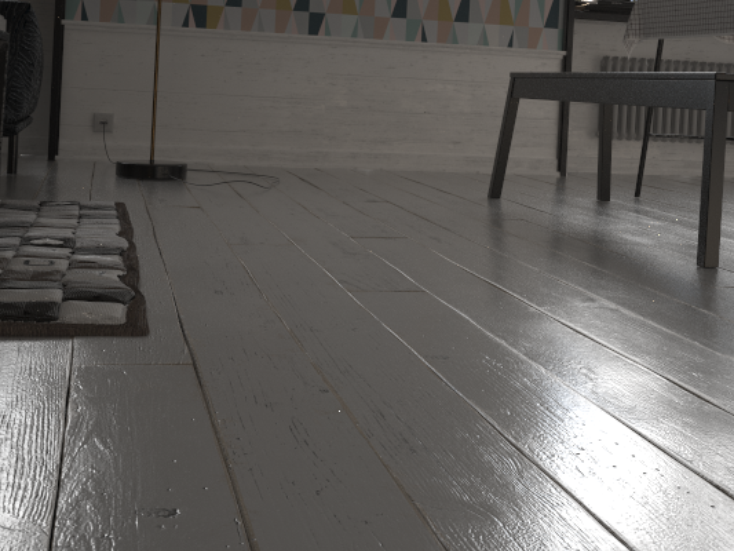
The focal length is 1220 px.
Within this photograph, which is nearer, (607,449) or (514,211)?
(607,449)

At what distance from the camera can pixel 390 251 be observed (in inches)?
113

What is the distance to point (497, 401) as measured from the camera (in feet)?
5.06

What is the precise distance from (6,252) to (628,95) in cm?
172

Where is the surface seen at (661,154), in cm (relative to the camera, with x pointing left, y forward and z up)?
(-152, 619, 61)

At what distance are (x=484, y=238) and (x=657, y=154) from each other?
328 cm

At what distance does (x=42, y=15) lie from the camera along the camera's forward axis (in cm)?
546

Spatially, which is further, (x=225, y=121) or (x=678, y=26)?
(x=225, y=121)

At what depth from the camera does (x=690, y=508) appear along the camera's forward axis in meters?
1.18

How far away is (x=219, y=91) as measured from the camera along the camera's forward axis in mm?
5393

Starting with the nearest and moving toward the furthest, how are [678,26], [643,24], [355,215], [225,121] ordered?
1. [355,215]
2. [678,26]
3. [643,24]
4. [225,121]

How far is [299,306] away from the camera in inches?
84.0

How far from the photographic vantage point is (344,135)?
18.2 ft

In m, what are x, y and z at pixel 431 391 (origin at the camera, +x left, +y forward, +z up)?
(-0.08, 1.58, -0.15)

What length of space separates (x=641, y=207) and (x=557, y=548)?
3348 mm

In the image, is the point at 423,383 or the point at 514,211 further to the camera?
the point at 514,211

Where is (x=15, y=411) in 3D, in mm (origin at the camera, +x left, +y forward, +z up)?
(388, 1425, -146)

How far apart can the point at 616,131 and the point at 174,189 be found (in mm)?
2668

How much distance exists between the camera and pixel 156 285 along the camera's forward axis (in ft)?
7.48

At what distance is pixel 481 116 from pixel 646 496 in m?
4.56

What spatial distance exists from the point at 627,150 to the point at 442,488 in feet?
16.9

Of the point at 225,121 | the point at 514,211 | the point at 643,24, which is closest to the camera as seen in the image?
the point at 514,211

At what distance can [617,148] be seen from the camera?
20.1 feet
